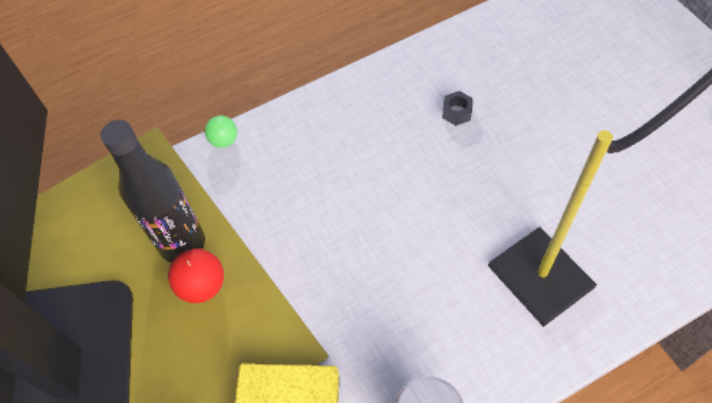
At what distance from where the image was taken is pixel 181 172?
909mm

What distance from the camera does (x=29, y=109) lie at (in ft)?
2.607

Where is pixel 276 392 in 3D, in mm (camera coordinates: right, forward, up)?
(-84, 722, -202)

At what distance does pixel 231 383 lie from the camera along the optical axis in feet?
2.502

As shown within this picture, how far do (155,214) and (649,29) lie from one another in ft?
2.417

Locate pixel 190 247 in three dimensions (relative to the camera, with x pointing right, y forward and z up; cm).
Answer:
(-19.9, 82.2, -5.5)

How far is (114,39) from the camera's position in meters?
2.051

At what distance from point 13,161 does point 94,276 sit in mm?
174

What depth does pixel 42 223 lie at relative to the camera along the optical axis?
88.0 cm

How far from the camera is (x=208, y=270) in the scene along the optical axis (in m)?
0.777

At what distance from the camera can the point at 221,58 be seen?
1993mm

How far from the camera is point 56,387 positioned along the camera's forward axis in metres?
0.722

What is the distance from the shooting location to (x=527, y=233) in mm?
842

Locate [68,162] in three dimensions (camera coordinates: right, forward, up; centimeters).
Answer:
(-76.7, 183.3, 10.3)
